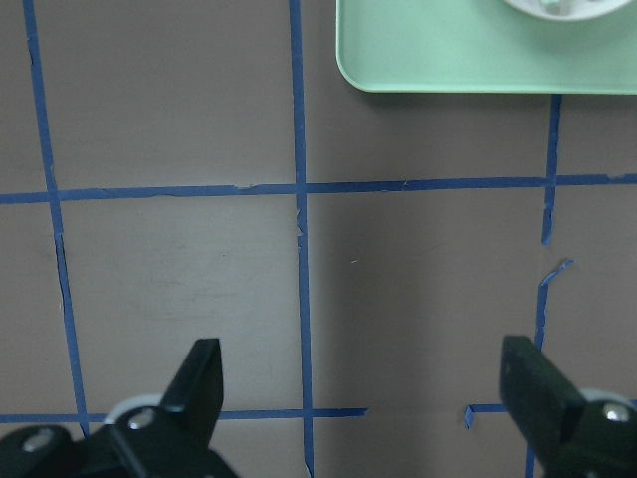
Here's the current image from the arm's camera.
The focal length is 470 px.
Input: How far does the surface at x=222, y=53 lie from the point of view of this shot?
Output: Around 42.3 cm.
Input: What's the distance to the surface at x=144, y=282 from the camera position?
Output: Around 46.2 cm.
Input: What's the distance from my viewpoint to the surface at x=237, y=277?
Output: Around 46.2 cm.
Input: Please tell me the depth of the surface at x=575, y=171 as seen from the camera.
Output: Around 44.3 cm.
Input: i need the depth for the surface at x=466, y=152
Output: Around 44.0 cm.
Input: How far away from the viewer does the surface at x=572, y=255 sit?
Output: Around 45.9 cm.
